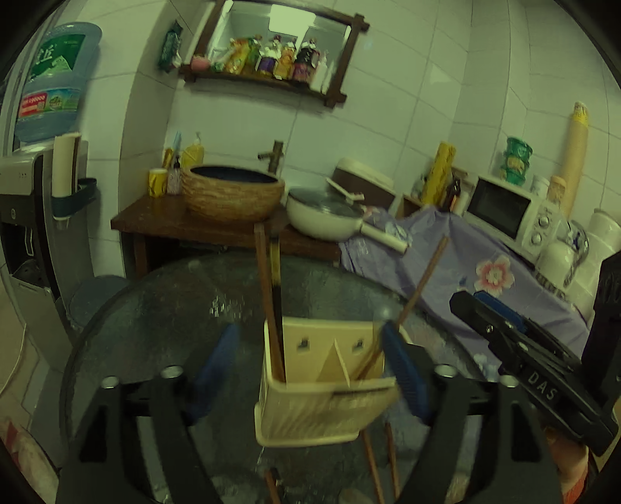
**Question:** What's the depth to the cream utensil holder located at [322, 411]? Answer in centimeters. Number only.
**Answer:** 17.6

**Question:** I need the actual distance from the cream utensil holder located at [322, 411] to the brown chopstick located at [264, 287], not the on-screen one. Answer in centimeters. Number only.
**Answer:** 11.8

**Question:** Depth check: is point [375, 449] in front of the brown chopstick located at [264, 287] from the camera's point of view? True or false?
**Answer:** false

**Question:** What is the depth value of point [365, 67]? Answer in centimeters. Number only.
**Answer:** 85.9

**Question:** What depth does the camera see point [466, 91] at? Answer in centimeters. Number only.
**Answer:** 91.5

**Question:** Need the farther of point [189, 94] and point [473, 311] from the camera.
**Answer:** point [189, 94]

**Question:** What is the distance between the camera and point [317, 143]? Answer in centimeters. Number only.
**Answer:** 103.1

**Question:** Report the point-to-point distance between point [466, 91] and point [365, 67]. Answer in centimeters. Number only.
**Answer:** 66.7

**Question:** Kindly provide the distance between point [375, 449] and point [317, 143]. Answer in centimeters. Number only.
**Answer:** 113.7

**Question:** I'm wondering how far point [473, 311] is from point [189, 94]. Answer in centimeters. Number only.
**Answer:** 120.7

